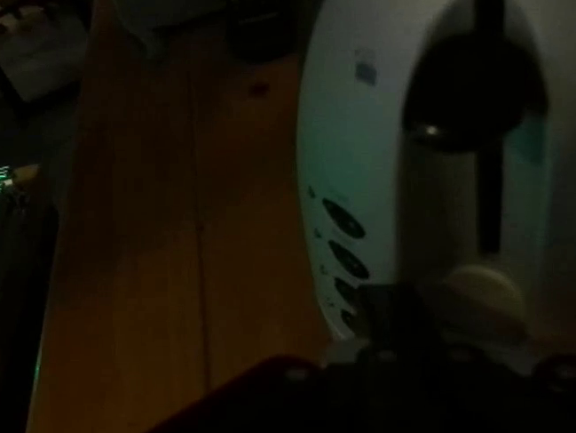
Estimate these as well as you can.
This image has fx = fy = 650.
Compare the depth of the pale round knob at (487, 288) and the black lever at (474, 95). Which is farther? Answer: pale round knob
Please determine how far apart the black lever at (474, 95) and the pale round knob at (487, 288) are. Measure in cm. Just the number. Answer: 6.8
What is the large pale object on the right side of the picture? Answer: An appliance, probably a toaster
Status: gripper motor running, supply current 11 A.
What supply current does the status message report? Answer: The reported supply current is 11 A.
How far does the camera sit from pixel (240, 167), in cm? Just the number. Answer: 35.1
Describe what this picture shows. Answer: A dim view of a pale appliance, with a black lever and a column of dark oval buttons, standing on a brown wooden surface, with the dark gripper at the bottom edge.
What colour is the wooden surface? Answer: Reddish brown
